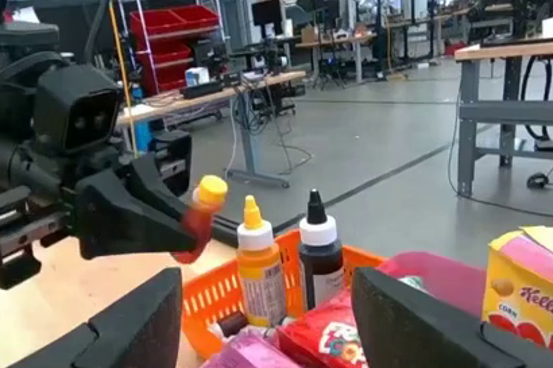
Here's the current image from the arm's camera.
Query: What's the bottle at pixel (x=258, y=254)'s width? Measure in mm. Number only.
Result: 33
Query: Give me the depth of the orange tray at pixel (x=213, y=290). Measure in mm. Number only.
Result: 367
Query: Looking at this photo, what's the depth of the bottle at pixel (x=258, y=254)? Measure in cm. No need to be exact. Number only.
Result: 34
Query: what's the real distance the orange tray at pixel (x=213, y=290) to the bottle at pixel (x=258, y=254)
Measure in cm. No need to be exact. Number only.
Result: 6
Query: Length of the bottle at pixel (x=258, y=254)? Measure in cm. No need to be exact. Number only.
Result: 11
